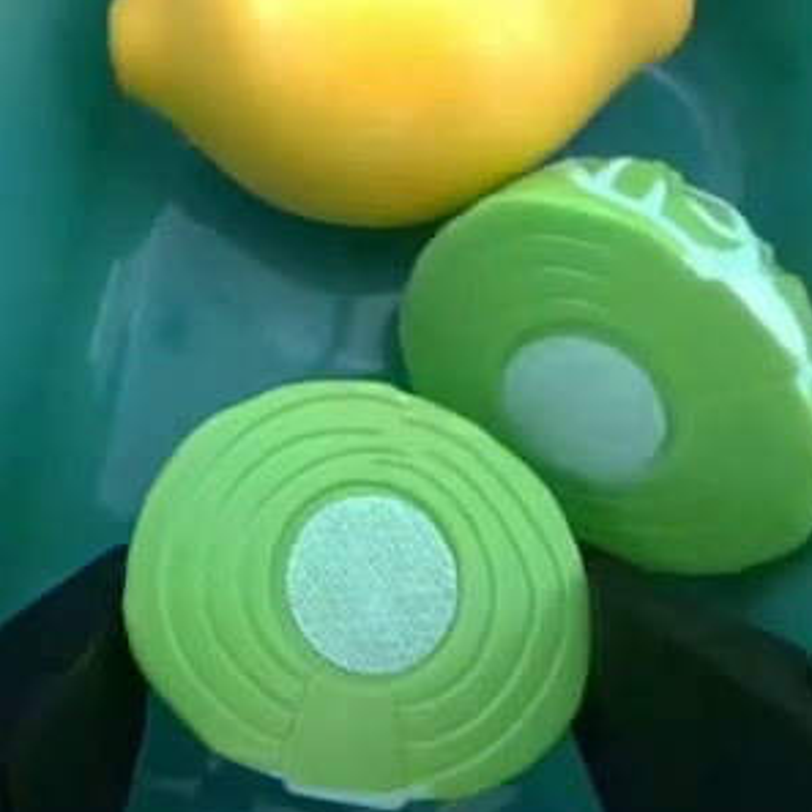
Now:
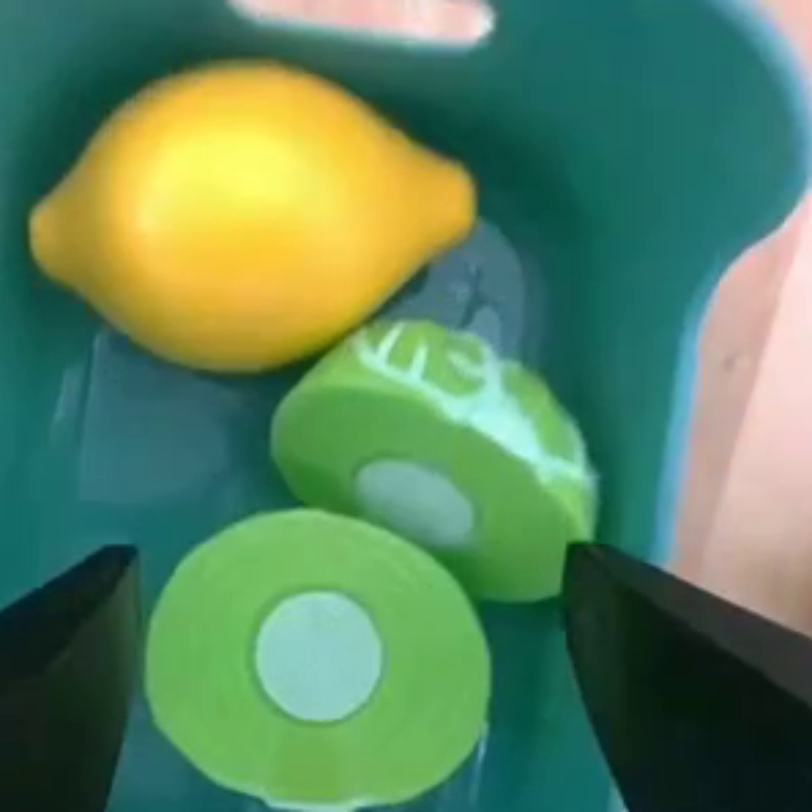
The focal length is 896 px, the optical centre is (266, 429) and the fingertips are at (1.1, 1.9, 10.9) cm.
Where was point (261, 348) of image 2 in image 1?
[400, 190]
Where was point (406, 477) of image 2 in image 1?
[585, 364]
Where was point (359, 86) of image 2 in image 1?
out of view
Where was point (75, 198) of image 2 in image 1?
out of view
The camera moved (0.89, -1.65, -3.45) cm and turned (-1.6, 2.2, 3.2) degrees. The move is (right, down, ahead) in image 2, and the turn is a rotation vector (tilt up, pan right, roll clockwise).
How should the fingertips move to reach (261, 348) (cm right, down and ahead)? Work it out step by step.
In image 1: (400, 190)
Lens distortion: small
With the camera's turn undone = (400, 190) rotated by (1.6, -2.2, -3.2) degrees = (352, 158)
Parallax in y = 158 − 348 = -190 px
Pixels from centre = 158 − 429 = -271 px
Depth = (focal length × move down − pixels from centre × move ahead) ÷ parallax = (896 × (-1.65) − (-271) × (-3.45)) ÷ (-190) = (-1478.4 − 934.95) ÷ (-190) = -2413.35 ÷ (-190) = 12.7 cm
Right of the camera = (x − centre x) × depth ÷ focal length = (261 − 266) × 12.7 ÷ 896 = -0.1 cm
Down from the camera = (y − centre y) × depth ÷ focal length = (348 − 429) × 12.7 ÷ 896 = -1.1 cm
Offset = (right, down, depth) − fingertips = (-0.1, -1.1, 12.7) − (1.1, 1.9, 10.9) = (-1.2, -3.0, 1.8) cm
Between the fingers? no
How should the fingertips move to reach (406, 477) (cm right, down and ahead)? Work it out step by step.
In image 1: (585, 364)
Lens distortion: small
With the camera's turn undone = (585, 364) rotated by (1.6, -2.2, -3.2) degrees = (543, 323)
Parallax in y = 323 − 477 = -154 px
Pixels from centre = 323 − 429 = -106 px
Depth = (focal length × move down − pixels from centre × move ahead) ÷ parallax = (896 × (-1.65) − (-106) × (-3.45)) ÷ (-154) = (-1478.4 − 365.7) ÷ (-154) = -1844.1 ÷ (-154) = 12.0 cm
Right of the camera = (x − centre x) × depth ÷ focal length = (406 − 266) × 12.0 ÷ 896 = 1.9 cm
Down from the camera = (y − centre y) × depth ÷ focal length = (477 − 429) × 12.0 ÷ 896 = 0.6 cm
Offset = (right, down, depth) − fingertips = (1.9, 0.6, 12.0) − (1.1, 1.9, 10.9) = (0.8, -1.3, 1.1) cm
Between the fingers? maybe
